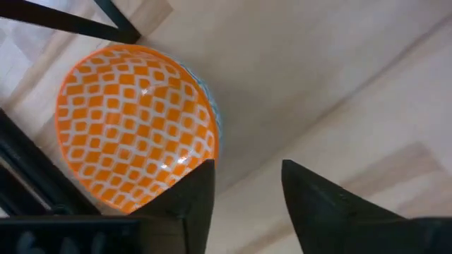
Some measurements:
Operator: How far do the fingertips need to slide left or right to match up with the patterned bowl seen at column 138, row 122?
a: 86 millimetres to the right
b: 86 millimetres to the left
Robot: b
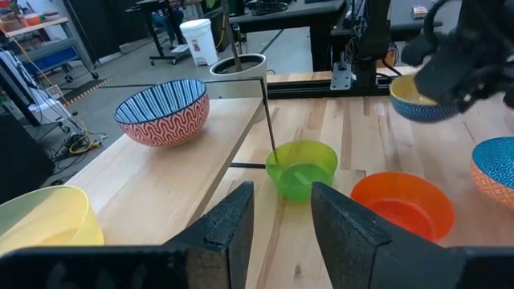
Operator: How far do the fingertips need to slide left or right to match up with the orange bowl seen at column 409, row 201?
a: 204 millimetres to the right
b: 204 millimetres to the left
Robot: a
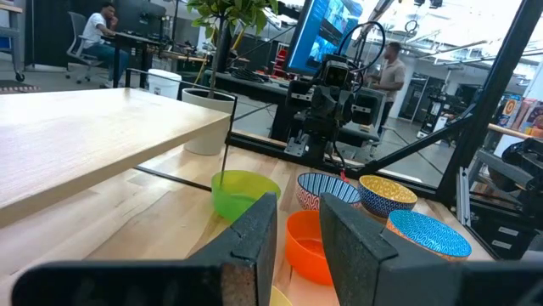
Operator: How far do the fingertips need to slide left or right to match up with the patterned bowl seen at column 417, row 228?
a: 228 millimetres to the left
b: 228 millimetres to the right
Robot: b
